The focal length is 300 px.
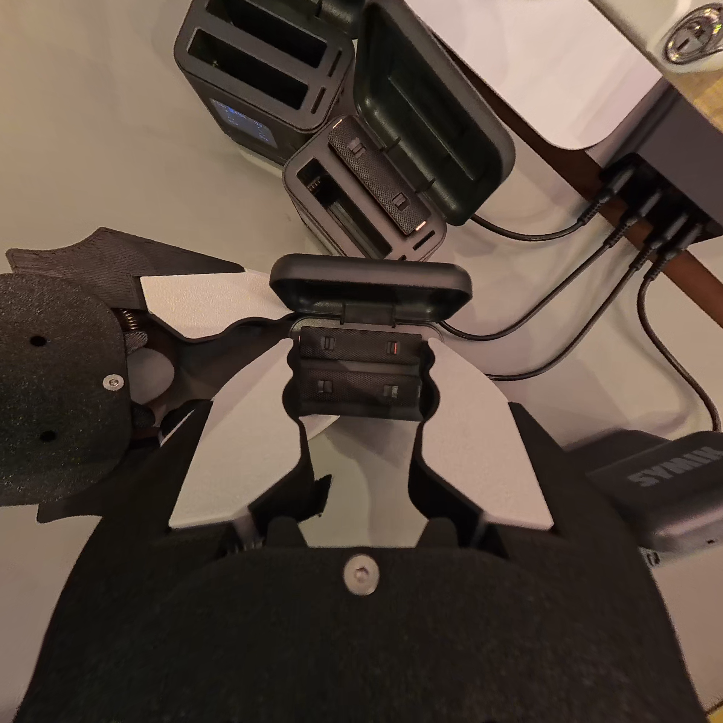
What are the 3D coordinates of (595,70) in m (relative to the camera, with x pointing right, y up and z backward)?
(0.137, 0.171, -0.178)

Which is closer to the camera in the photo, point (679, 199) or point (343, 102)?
point (343, 102)

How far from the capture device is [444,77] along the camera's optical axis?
0.329ft

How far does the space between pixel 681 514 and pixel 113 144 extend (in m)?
0.34

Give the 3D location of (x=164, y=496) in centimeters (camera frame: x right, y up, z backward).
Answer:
(-4.2, -2.9, -6.5)

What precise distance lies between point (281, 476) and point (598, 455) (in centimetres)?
19.3

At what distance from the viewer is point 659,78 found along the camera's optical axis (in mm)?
178

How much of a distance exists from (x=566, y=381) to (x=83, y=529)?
33.6 centimetres

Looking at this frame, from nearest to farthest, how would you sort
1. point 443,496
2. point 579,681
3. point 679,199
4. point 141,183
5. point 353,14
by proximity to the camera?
point 579,681 → point 443,496 → point 353,14 → point 679,199 → point 141,183

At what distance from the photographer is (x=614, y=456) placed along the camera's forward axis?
0.17 metres

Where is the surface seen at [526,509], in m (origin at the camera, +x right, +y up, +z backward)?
(0.034, -0.031, -0.063)

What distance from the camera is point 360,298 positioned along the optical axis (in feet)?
0.44

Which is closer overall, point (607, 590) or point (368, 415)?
point (607, 590)

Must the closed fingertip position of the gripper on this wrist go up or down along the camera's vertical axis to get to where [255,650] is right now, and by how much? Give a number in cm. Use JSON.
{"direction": "down", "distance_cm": 4.8}

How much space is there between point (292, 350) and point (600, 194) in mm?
195

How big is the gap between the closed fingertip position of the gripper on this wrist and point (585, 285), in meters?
0.15

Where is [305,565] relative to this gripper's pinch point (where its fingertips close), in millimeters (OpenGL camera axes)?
(-10, -43, 93)

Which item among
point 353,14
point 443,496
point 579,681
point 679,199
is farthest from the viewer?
point 679,199

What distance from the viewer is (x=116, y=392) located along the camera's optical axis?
0.350 feet

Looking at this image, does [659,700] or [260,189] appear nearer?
[659,700]

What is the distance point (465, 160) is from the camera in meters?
0.13

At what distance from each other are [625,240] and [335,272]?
7.81 inches

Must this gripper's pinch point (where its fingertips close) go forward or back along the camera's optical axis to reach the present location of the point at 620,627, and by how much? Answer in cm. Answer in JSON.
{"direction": "back", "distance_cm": 9.7}

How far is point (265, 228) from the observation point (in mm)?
190

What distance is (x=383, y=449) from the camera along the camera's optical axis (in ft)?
0.66

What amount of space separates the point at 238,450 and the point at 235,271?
0.09 metres

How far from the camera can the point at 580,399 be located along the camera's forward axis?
19.7 cm
